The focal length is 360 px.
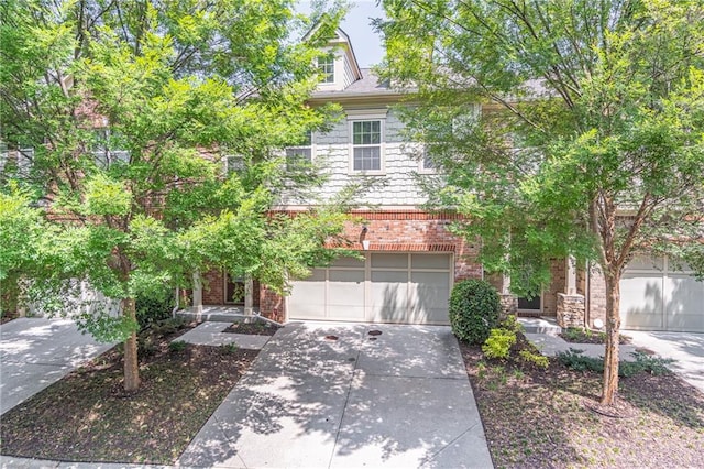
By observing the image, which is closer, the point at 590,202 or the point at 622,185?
the point at 622,185

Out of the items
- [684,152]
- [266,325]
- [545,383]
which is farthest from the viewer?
[266,325]

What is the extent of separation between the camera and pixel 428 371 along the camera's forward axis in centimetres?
697

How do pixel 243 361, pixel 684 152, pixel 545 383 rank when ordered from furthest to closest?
1. pixel 243 361
2. pixel 545 383
3. pixel 684 152

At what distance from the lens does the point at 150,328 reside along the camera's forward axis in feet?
29.7

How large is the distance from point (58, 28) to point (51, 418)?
5.39 metres

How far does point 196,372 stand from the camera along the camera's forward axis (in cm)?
686

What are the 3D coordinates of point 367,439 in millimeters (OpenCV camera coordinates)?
(216, 2784, 4871)

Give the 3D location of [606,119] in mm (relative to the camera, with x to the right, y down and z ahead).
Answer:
(3065, -1384, 4320)

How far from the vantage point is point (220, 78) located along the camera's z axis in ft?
16.9

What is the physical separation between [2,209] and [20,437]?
3838 millimetres

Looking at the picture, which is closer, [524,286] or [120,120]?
[120,120]

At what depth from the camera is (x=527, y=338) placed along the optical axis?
8727 mm

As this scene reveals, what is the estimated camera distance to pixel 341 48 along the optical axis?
10281mm

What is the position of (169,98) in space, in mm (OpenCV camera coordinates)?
(-2102, -1569, 4145)

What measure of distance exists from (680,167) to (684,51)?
1731 mm

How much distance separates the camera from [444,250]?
9.52 m

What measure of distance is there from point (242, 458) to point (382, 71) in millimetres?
6475

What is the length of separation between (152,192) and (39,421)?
381cm

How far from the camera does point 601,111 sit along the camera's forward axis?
14.3 feet

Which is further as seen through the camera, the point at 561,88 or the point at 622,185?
the point at 561,88

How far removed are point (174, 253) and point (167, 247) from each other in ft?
0.31

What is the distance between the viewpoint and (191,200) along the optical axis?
4688 millimetres
